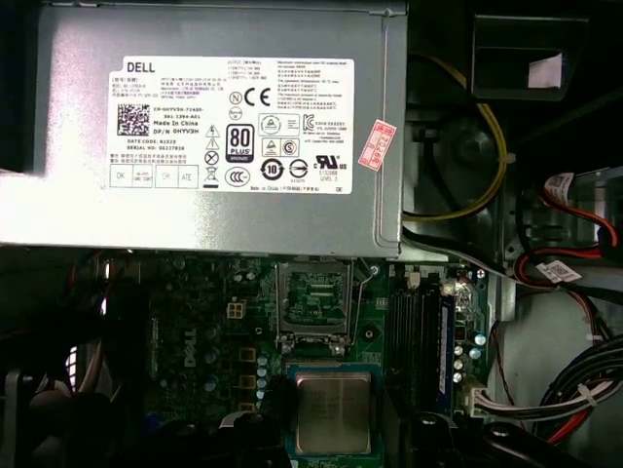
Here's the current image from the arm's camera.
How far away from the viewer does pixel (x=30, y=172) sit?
Around 121 millimetres.
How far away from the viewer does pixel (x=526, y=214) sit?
Around 265 millimetres.
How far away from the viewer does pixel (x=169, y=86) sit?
Around 121 millimetres.
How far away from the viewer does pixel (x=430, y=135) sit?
Around 269 millimetres.
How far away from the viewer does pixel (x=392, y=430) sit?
Around 120 millimetres.
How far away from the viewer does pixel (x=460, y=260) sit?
Around 260 millimetres.
